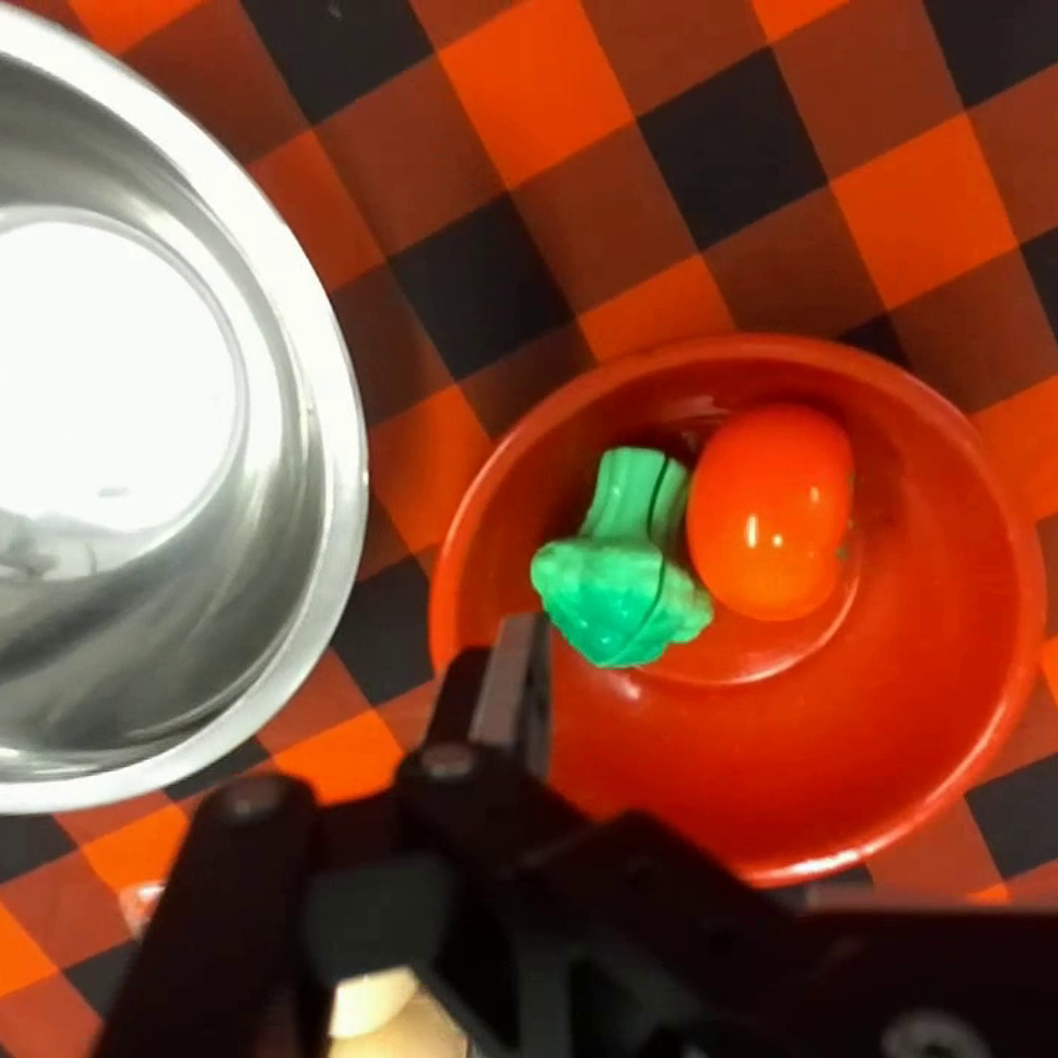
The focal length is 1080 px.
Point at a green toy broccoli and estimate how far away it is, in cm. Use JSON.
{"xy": [628, 604], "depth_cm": 28.7}
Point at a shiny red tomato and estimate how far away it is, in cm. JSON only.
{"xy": [772, 479], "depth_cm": 28.1}
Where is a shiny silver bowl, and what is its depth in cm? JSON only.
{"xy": [33, 482], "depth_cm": 31.6}
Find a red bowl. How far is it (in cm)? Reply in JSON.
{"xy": [797, 732], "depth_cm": 34.1}
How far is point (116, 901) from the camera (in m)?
0.385
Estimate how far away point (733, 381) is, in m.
0.294
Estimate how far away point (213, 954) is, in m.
0.088
